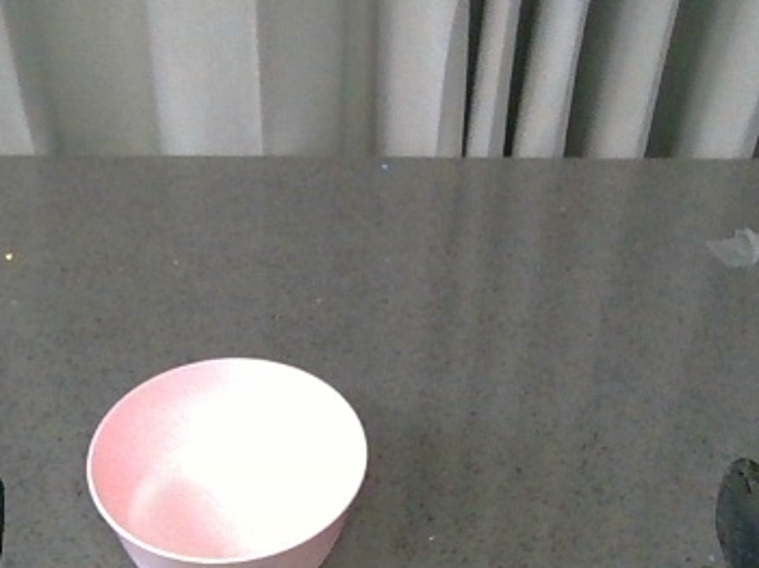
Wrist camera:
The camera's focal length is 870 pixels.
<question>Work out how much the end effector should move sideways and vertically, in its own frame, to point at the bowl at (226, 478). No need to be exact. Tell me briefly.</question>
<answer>Move 4 cm to the left and 22 cm down.</answer>
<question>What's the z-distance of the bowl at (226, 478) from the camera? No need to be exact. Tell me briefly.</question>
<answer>Approximately 42 cm.</answer>
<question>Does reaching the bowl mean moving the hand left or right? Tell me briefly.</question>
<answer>Looks like left.</answer>
